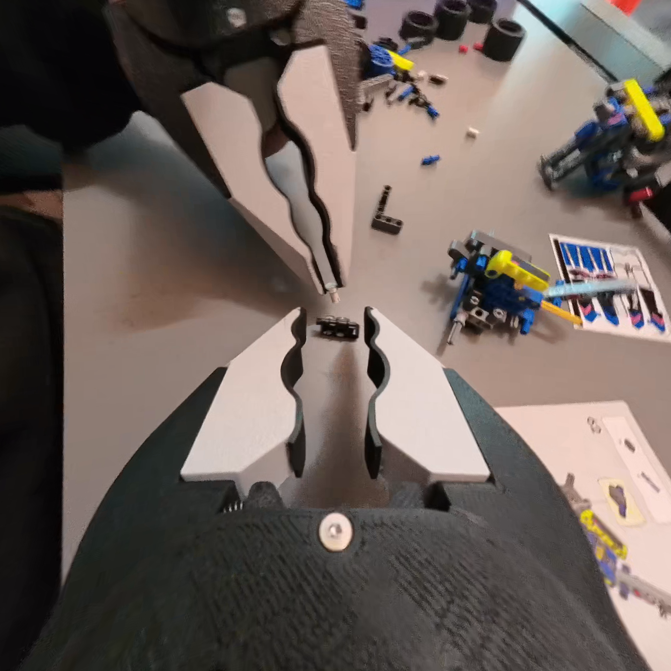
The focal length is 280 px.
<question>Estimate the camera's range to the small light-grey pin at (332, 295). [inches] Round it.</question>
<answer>About 6 inches.</answer>
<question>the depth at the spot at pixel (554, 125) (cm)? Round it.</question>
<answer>About 29 centimetres.</answer>
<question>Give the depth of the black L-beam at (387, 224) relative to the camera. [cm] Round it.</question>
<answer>About 21 centimetres.</answer>
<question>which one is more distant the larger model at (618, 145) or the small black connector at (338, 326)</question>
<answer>The larger model.</answer>
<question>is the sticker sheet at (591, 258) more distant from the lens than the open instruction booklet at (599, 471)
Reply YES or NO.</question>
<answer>YES.</answer>
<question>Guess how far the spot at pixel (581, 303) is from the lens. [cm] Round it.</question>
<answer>About 21 centimetres.</answer>
